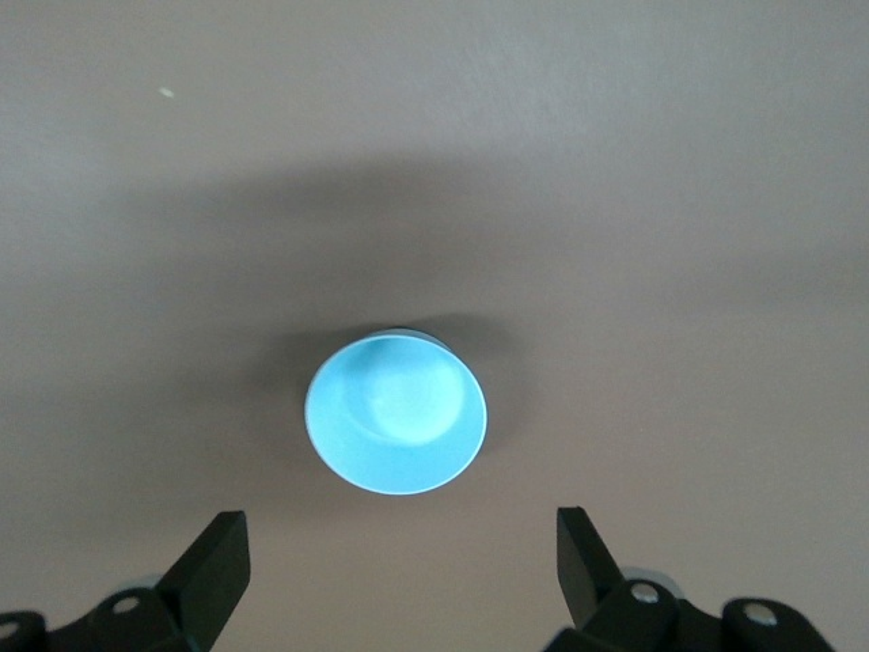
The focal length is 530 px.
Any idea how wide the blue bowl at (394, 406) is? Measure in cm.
12.0 cm
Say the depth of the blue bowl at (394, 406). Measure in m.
0.393 m
